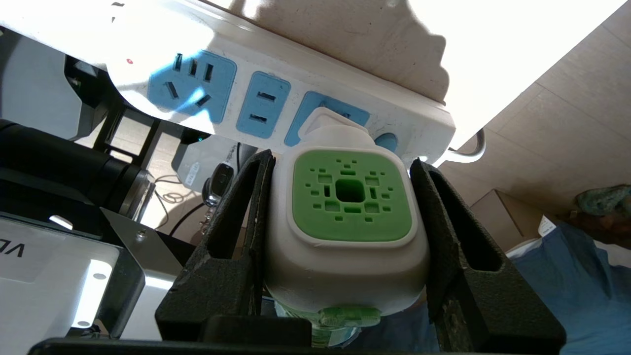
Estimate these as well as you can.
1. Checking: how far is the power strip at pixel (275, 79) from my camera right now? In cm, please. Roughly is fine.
15cm
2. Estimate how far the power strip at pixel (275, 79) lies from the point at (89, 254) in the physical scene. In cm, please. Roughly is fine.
27cm
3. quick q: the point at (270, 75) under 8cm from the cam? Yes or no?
no
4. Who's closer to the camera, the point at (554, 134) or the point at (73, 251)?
the point at (73, 251)
